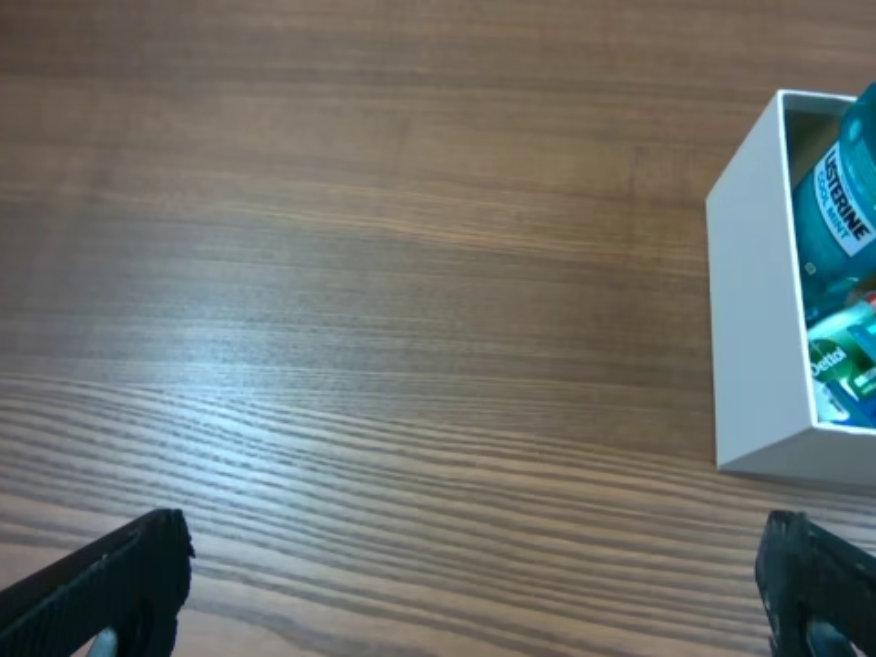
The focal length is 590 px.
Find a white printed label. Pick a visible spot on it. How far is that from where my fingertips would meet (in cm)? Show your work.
Where the fingertips would meet: pixel (470, 539), depth ≈ 9.5 cm
White printed label: pixel (851, 229), depth ≈ 29.8 cm
Ahead = object depth - fingertip depth = 29.8 - 9.5 = 20.3 cm
Right of the fingertips ≈ 19.1 cm
Down from the fingertips ≈ -8.5 cm
Total distance = √(ahead² + right² + down²) = √(20.3² + 19.1² + (-8.5)²) = 29.1 cm
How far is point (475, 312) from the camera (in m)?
0.371
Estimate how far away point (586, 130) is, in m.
0.429
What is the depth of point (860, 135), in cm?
27.8
